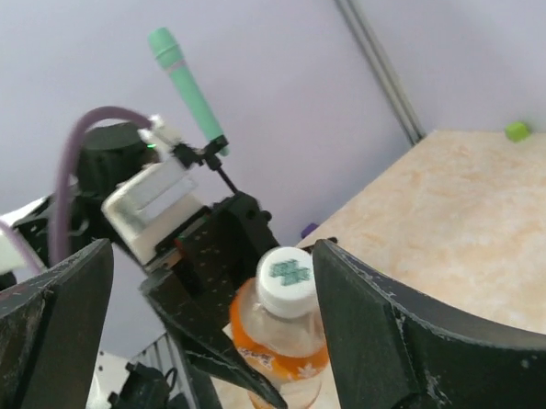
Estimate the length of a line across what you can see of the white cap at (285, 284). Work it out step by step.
True size ≈ 3.4 cm
Opposite edges: (281, 247), (289, 318)
Size in pixels = √((289 - 281)² + (318 - 247)²) = 71 px
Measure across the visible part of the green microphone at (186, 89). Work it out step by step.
True size ≈ 19.6 cm
Opposite edges: (156, 30), (211, 138)
Size in pixels = √((211 - 156)² + (138 - 30)²) = 121 px
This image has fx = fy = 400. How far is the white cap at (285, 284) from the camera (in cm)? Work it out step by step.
Depth = focal length × true size / size in pixels = 400 × 3.4 / 71 = 19.2 cm
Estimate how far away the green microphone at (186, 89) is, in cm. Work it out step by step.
Depth = focal length × true size / size in pixels = 400 × 19.6 / 121 = 64.8 cm
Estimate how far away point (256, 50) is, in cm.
82.9
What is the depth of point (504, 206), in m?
0.595
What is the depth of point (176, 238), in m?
0.264
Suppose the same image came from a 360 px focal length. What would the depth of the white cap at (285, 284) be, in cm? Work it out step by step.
Depth = focal length × true size / size in pixels = 360 × 3.4 / 71 = 17.2 cm
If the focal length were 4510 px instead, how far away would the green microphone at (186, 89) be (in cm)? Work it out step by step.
Depth = focal length × true size / size in pixels = 4510 × 19.6 / 121 = 730.5 cm
